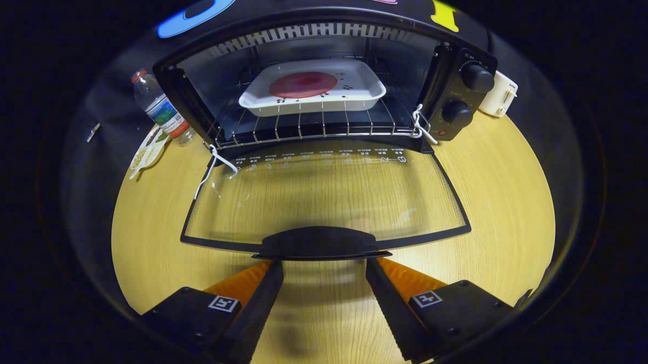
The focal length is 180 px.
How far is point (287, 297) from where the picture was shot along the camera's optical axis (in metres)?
0.139

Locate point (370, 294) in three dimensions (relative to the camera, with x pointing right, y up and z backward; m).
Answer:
(0.046, -0.128, -0.134)

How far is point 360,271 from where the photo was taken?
147 mm

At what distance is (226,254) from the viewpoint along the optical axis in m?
0.162

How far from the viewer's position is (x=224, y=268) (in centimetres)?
15.4

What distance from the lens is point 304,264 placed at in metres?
0.155

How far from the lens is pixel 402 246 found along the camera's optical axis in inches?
5.75

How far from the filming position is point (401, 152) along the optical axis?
0.659 feet

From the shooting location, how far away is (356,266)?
0.493ft

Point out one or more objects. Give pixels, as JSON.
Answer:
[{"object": "water bottle", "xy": [159, 108]}, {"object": "white appliance", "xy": [498, 94]}, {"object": "white tray", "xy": [363, 94]}, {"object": "wire rack", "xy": [308, 127]}, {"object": "small packet", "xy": [148, 151]}, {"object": "black toaster oven", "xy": [463, 94]}]
